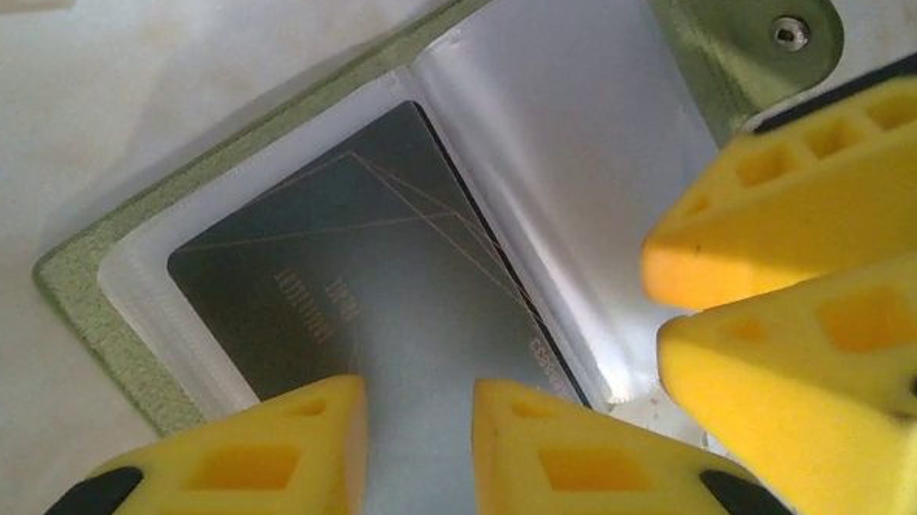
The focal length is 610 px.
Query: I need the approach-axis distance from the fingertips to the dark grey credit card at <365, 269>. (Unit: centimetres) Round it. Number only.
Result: 3
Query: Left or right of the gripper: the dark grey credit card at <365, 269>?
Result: left
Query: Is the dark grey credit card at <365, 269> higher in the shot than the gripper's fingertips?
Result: yes
